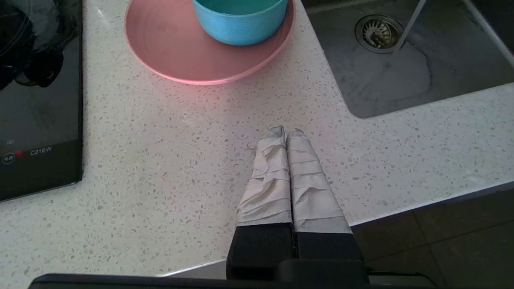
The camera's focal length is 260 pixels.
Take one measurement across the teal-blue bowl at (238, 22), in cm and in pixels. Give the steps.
Actual span ≈ 9.3 cm
Endpoints: (199, 22), (282, 22)
Span in the image = 282 − 199 = 83 px
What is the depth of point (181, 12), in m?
0.34
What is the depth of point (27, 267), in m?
0.24
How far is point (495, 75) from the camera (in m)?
0.30
